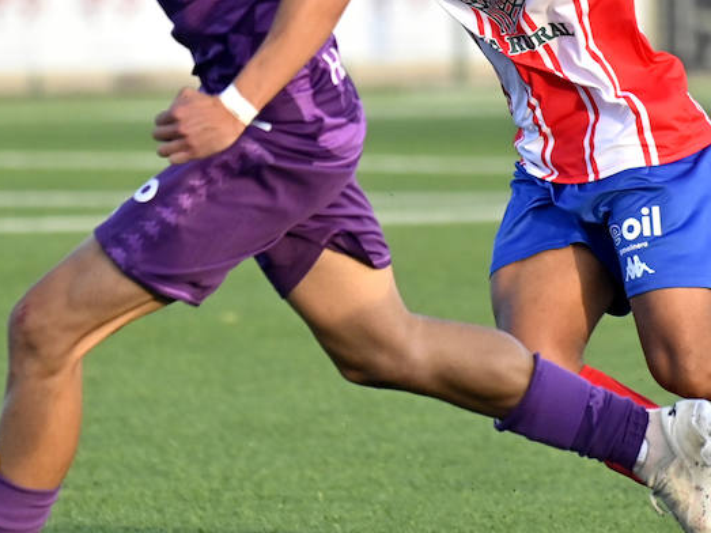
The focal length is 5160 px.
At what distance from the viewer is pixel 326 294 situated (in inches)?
393

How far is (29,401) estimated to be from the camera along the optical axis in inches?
375

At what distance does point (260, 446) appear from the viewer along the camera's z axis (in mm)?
14472

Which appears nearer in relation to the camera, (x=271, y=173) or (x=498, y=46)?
(x=271, y=173)

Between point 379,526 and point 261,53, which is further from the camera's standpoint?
point 379,526

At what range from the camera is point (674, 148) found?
447 inches

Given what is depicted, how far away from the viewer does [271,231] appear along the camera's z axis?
956 centimetres

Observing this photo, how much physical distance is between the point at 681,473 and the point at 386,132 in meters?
31.3

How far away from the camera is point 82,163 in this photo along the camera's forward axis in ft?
116

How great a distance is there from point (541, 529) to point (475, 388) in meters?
1.88

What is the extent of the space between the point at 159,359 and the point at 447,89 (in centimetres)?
3789

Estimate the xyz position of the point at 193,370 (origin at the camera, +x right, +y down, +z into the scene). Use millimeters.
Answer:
(-553, 355, 17624)

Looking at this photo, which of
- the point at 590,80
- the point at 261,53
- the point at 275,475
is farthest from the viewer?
the point at 275,475

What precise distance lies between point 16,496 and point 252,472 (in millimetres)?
4023

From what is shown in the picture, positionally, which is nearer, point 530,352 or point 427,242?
point 530,352

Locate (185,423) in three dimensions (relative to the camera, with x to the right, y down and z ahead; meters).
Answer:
(-0.51, 0.47, 15.39)

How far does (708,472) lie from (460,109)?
37.9 m

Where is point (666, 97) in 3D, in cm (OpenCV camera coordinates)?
(69, -38, 1149)

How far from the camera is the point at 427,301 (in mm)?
20825

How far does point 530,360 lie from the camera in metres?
10.4

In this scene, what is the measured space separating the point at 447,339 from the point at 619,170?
1.26 metres

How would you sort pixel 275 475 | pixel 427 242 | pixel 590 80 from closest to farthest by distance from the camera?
pixel 590 80 < pixel 275 475 < pixel 427 242

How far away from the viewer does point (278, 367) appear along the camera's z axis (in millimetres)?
17656
